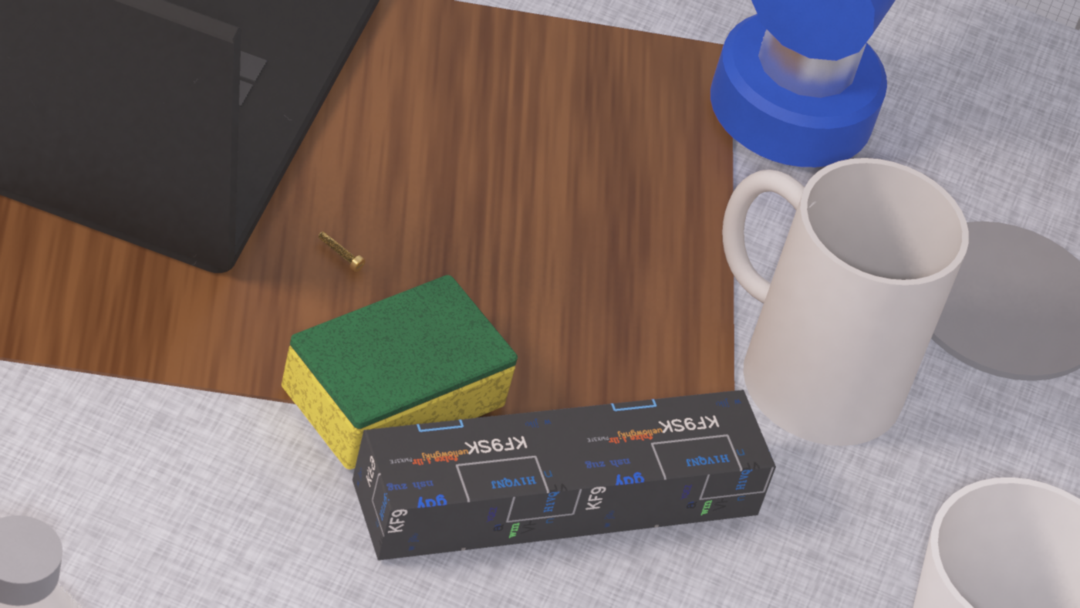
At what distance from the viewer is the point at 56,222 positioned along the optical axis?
1.561m

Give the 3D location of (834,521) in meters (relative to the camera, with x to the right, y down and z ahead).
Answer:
(0.132, 0.098, 1.531)

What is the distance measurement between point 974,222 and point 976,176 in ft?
0.123

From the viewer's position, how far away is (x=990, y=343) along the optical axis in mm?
1619

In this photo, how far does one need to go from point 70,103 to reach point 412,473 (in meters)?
0.217

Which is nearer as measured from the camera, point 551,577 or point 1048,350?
point 551,577

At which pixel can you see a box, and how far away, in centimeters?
[561, 474], 146.9 centimeters

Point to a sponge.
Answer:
(398, 366)

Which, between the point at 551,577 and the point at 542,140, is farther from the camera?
the point at 542,140

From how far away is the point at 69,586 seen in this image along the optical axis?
1428 mm

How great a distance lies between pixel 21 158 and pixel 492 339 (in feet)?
0.743

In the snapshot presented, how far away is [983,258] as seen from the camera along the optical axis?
5.436ft

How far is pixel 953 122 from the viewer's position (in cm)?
172.5

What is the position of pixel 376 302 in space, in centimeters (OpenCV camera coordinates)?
(-7.3, -0.1, 151.8)

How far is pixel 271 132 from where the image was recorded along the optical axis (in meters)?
1.609

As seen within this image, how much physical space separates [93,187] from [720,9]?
0.382 m

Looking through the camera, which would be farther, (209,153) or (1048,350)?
(1048,350)

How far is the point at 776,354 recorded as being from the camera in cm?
154.2

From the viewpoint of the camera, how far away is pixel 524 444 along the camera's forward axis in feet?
4.845
